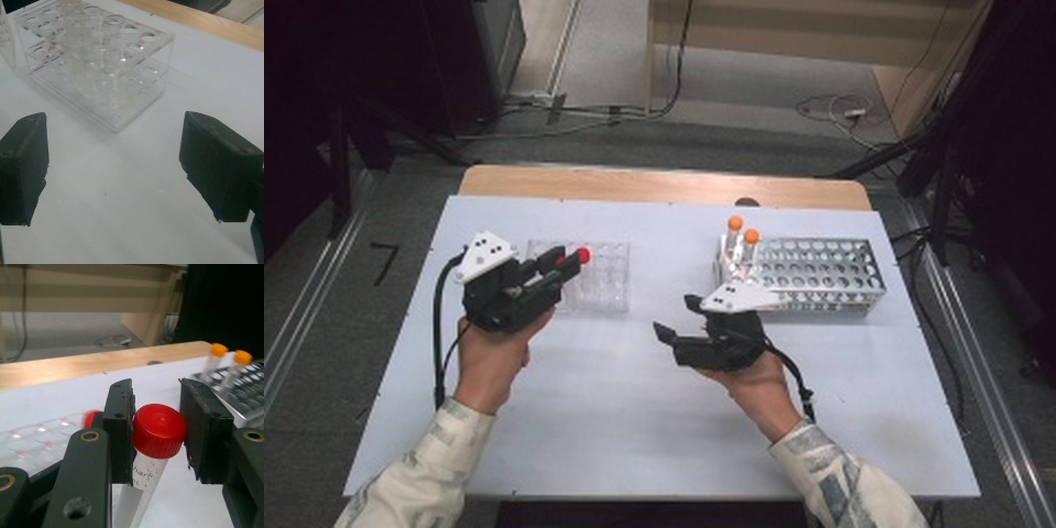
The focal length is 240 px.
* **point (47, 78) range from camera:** 11.4 in
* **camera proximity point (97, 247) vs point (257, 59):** Point (97, 247)
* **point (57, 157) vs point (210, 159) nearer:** Point (210, 159)
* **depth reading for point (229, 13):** 75.7 in
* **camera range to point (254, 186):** 3.1 in
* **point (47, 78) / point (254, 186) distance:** 10.6 in
